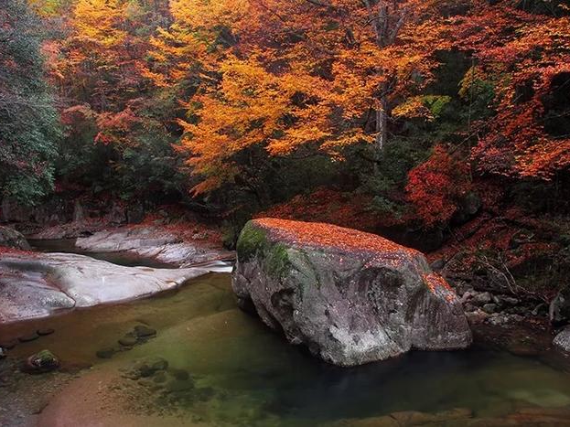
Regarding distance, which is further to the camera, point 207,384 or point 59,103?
point 59,103

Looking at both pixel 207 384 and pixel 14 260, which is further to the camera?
pixel 14 260

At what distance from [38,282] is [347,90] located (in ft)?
32.4

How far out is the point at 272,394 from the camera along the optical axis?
7111 mm

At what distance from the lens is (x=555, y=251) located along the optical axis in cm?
1023

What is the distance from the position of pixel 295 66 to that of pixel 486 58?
20.7 feet

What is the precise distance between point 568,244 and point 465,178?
11.2 feet

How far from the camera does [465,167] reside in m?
12.3

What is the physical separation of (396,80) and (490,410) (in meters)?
11.1

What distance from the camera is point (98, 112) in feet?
91.3

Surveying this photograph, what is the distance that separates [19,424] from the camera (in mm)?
6117

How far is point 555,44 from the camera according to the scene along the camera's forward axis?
10.1 m

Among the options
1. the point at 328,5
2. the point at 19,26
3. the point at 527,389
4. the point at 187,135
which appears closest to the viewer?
the point at 527,389

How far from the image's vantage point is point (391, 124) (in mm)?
19119

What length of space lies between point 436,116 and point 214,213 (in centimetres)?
1236

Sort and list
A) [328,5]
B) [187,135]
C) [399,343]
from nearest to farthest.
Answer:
1. [399,343]
2. [328,5]
3. [187,135]

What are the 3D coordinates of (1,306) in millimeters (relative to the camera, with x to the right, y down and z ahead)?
(-6627, 2181, 10708)

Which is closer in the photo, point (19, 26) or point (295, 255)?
point (295, 255)

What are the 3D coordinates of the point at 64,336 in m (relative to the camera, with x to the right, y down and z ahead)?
(-4.62, 2.57, 9.58)

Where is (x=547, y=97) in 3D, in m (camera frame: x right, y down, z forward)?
(6.85, -3.03, 11.68)

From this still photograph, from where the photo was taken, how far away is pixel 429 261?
13031mm

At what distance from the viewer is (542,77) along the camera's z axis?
30.1ft

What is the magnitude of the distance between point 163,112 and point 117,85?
13.8 feet
